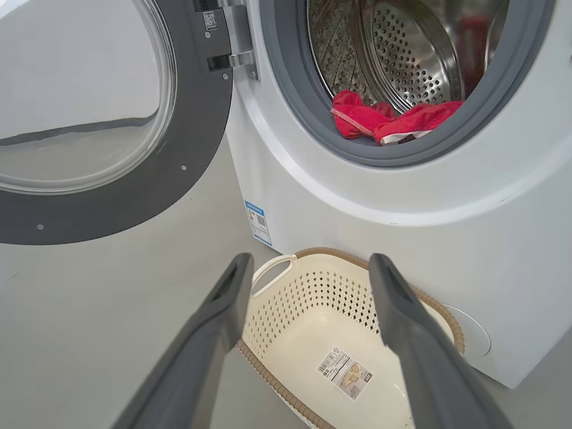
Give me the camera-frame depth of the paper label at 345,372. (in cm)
46.7 cm
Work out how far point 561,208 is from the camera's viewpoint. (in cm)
25.0 cm
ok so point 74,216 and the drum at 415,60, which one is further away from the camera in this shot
the drum at 415,60
